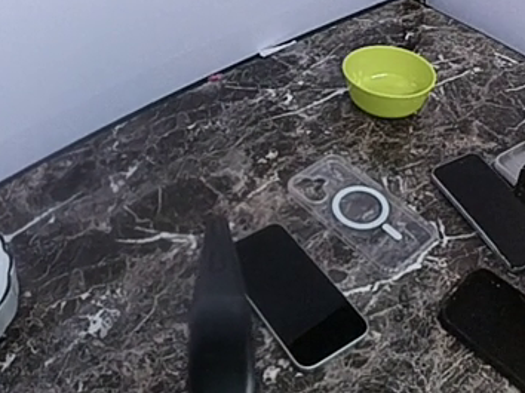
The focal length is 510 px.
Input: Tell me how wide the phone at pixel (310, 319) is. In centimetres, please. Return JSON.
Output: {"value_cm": 6.8}
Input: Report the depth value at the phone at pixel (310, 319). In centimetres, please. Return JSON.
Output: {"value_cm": 41.0}
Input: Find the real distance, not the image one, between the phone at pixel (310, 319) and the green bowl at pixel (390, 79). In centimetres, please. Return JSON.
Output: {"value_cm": 35.2}
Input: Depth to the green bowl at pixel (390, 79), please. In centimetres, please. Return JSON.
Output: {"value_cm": 60.3}
